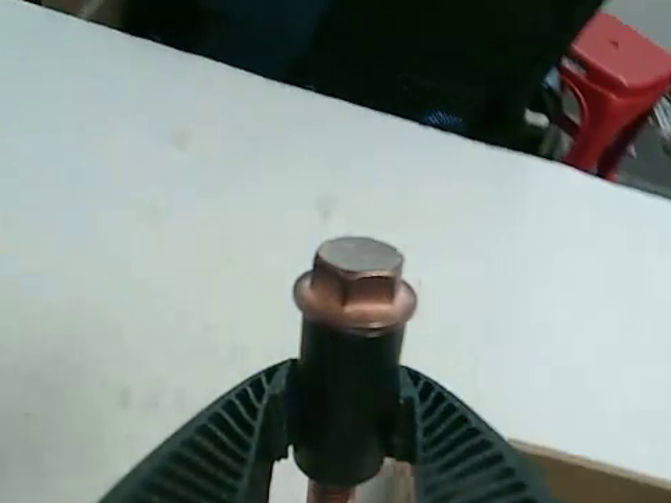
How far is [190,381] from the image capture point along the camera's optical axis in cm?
32.3

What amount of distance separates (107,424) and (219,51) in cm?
35.9

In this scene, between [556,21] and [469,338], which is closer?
[469,338]

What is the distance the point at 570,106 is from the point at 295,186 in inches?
45.30

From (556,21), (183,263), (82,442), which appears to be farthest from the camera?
(556,21)

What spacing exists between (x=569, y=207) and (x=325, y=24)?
256 mm

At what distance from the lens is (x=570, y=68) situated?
1364mm

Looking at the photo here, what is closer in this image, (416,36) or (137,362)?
(137,362)

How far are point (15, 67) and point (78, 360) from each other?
25.6 centimetres

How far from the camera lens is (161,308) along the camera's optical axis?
0.350 metres

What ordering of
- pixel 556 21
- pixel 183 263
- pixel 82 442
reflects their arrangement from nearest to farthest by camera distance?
1. pixel 82 442
2. pixel 183 263
3. pixel 556 21

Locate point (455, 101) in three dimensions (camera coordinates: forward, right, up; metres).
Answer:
(0.754, 0.144, 0.180)

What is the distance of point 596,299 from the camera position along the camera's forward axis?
1.381 feet

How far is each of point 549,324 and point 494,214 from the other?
100mm

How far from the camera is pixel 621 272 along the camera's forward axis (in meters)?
0.445

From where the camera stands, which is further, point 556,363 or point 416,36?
point 416,36

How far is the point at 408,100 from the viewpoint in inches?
30.01

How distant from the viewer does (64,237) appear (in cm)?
37.0

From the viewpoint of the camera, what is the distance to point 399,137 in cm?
49.9

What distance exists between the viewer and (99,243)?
37.2cm

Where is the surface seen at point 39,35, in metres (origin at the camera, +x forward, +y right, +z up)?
(0.495, -0.224, 0.164)

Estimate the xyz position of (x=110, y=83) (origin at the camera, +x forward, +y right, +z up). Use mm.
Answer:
(473, -164, 122)

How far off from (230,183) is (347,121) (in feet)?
0.402
